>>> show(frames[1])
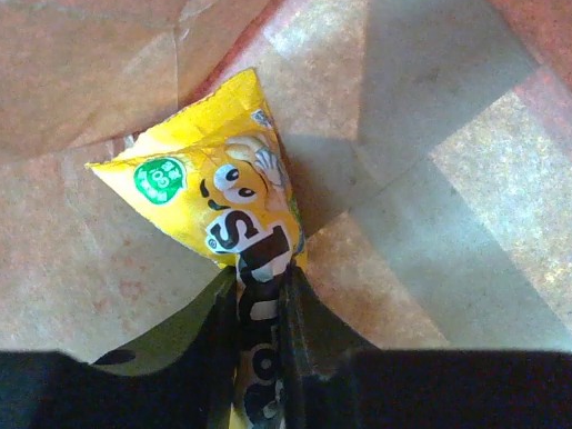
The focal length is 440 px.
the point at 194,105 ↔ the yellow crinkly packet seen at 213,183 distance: 3 centimetres
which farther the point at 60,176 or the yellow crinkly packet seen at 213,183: The point at 60,176
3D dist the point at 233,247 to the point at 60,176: 8 centimetres
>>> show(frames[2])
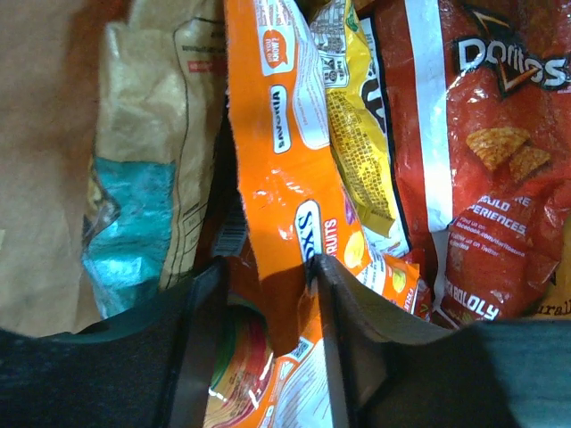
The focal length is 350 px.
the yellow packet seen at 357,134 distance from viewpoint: 17 centimetres
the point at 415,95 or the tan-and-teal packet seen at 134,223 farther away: The point at 415,95
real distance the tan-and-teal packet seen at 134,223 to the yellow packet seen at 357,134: 11 centimetres
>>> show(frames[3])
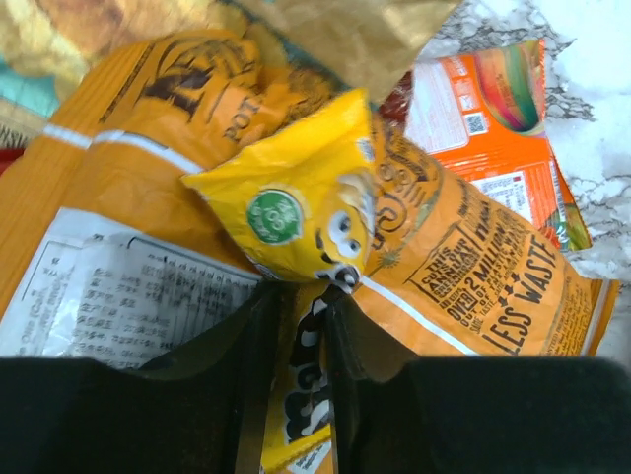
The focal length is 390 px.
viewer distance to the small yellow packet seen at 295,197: 11 centimetres
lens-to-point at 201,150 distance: 11 centimetres
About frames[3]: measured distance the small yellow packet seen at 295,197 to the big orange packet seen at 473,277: 9 centimetres
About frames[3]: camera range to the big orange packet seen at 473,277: 16 centimetres
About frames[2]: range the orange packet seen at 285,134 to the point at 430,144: 11 centimetres
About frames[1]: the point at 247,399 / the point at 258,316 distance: 2 centimetres
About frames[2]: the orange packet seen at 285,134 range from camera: 11 centimetres
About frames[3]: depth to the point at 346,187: 12 centimetres
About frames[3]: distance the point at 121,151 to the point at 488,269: 14 centimetres
